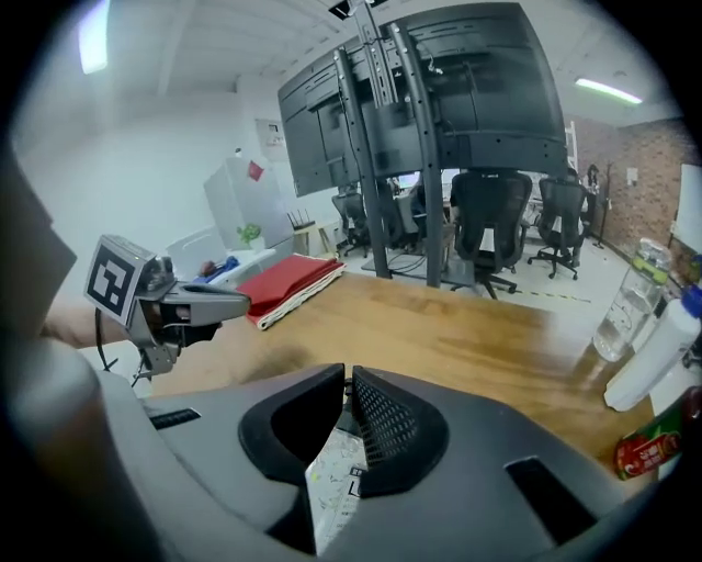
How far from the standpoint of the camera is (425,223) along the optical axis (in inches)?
64.06

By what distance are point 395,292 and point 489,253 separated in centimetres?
119.0

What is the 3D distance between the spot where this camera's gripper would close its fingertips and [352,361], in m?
0.157

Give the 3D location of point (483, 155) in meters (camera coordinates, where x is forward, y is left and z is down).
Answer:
(0.353, -0.415, -0.390)

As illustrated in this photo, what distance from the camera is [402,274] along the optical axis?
676mm

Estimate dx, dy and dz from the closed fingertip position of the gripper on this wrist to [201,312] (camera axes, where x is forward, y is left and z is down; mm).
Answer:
(42, 160, -18)

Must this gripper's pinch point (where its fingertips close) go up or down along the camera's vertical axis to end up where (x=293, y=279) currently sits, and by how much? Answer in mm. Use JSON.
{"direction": "up", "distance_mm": 58}

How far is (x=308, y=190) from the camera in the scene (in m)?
0.832

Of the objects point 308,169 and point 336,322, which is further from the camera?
point 308,169

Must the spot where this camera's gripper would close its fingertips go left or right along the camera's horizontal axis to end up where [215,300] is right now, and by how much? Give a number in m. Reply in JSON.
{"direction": "left", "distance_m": 0.151}

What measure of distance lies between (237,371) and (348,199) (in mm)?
2604

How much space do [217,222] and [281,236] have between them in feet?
2.397

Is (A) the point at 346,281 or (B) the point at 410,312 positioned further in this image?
(A) the point at 346,281

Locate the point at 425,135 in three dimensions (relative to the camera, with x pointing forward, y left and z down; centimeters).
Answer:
(35.0, -21.2, -40.7)

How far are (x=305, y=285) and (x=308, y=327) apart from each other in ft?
0.479

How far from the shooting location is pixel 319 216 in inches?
96.45

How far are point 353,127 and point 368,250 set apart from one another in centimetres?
247.3

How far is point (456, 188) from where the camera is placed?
3.314 feet

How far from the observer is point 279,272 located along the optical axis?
55.6 cm

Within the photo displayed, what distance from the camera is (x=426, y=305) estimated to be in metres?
0.318

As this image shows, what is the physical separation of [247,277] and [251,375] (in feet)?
4.263

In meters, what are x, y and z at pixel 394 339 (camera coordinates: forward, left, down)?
(0.265, -0.076, 0.099)

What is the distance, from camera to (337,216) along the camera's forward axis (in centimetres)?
274.5

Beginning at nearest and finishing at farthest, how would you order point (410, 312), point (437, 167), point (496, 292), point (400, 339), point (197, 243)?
point (400, 339), point (410, 312), point (437, 167), point (197, 243), point (496, 292)

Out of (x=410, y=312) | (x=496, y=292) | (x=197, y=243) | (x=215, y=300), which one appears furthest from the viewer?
(x=496, y=292)

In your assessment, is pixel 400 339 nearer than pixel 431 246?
Yes

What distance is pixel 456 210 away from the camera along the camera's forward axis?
1.262 meters
